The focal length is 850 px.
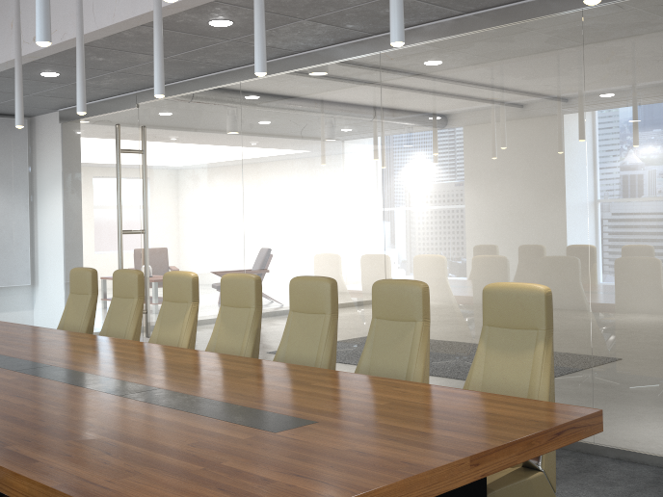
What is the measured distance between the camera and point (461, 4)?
6799 millimetres

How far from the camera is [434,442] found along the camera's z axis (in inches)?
135

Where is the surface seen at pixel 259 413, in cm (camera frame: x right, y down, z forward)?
(-34, 77, 401)

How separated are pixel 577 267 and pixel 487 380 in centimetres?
192

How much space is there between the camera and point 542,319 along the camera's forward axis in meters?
4.88

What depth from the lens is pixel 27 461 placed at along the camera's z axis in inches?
127

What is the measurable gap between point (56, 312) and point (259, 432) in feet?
30.9

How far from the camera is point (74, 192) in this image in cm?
1178

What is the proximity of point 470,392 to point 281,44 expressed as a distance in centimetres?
471

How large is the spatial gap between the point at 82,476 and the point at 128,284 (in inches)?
187

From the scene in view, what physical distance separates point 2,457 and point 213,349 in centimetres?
341

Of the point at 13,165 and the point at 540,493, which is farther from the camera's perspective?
the point at 13,165

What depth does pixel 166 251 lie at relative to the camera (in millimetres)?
10299

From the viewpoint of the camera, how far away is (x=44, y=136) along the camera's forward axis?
12404 mm

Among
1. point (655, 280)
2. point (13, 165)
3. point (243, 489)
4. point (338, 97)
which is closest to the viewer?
point (243, 489)

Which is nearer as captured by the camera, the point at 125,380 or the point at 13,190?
the point at 125,380

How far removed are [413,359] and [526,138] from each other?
2.40 meters

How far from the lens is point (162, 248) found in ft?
34.0

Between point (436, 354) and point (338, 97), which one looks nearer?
point (436, 354)

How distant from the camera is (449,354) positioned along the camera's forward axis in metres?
7.44

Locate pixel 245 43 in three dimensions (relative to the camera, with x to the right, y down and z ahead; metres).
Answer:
(-0.82, -1.94, 7.99)

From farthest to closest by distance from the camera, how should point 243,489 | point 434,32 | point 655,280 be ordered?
1. point 434,32
2. point 655,280
3. point 243,489

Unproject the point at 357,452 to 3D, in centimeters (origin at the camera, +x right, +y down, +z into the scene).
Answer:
(10, 78, 331)
